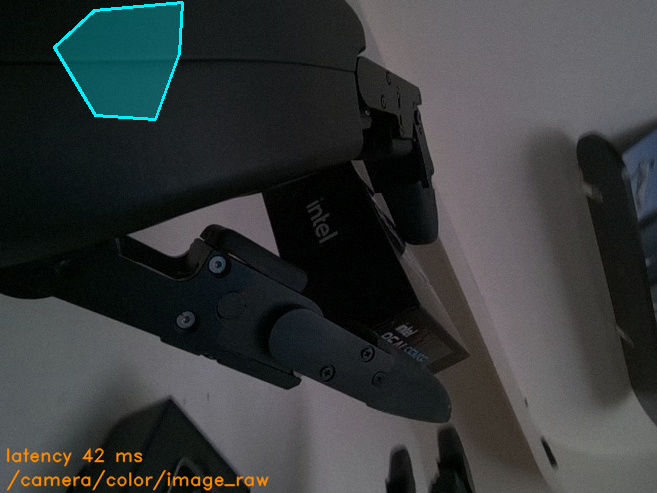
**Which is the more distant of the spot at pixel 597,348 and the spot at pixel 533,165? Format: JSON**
{"estimate": "spot at pixel 597,348"}

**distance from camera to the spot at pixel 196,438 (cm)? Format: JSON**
{"estimate_cm": 19.9}

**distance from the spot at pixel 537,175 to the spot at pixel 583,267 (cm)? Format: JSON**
{"estimate_cm": 18.1}

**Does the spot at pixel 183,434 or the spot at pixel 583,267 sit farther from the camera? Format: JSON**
{"estimate": "spot at pixel 583,267"}

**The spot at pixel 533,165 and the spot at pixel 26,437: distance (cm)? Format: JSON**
{"estimate_cm": 56.1}

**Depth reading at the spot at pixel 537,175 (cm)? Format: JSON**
{"estimate_cm": 52.9}

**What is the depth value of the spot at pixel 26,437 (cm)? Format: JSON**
{"estimate_cm": 16.4}

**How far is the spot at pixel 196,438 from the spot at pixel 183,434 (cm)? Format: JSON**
{"estimate_cm": 0.9}

